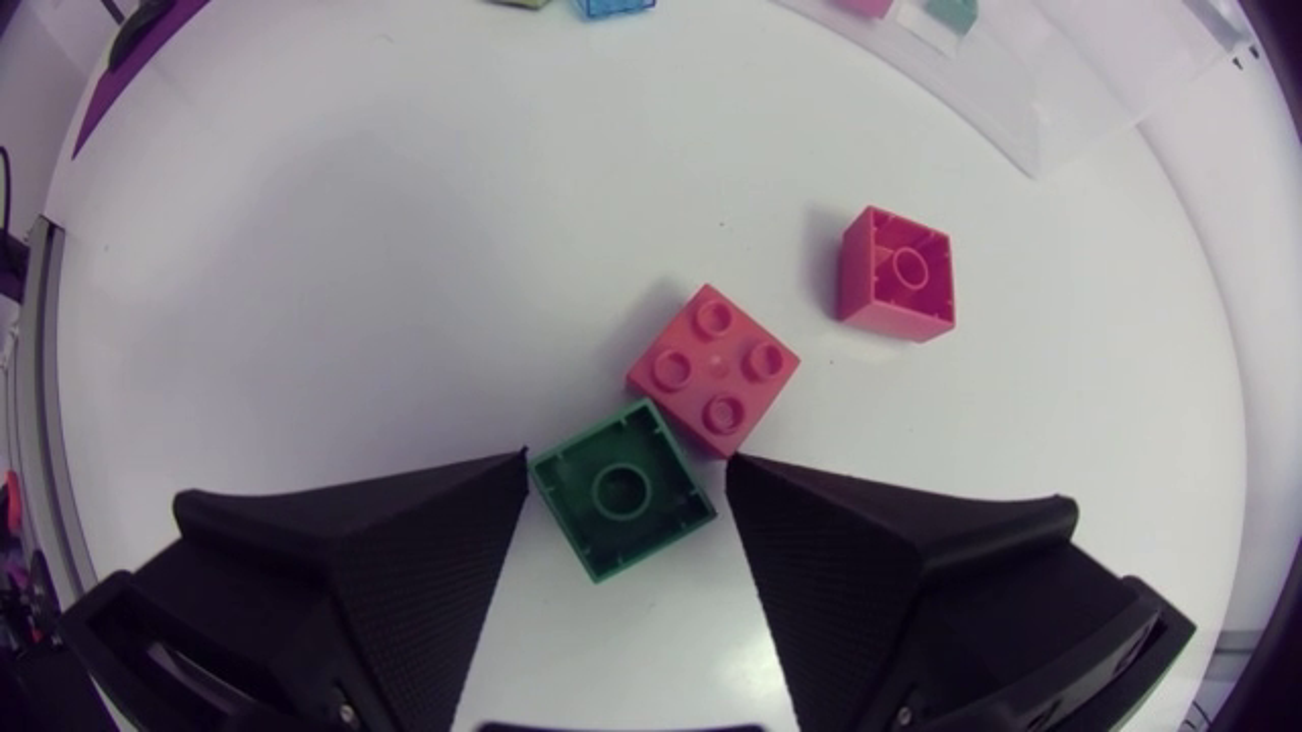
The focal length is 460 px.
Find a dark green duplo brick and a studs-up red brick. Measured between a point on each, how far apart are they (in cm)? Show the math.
Dark green duplo brick: at (621, 491), depth: about 10.3 cm
Studs-up red brick: at (717, 367), depth: about 11.0 cm
Difference across the image: about 3.6 cm
Depth difference = 11.0 - 10.3 = 0.7 cm
Distance = sqrt(difference across the image^2 + depth difference^2) = sqrt(3.6^2 + 0.7^2) = 3.7 cm
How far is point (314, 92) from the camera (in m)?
0.155
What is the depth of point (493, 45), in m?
0.161
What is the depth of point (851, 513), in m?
0.060
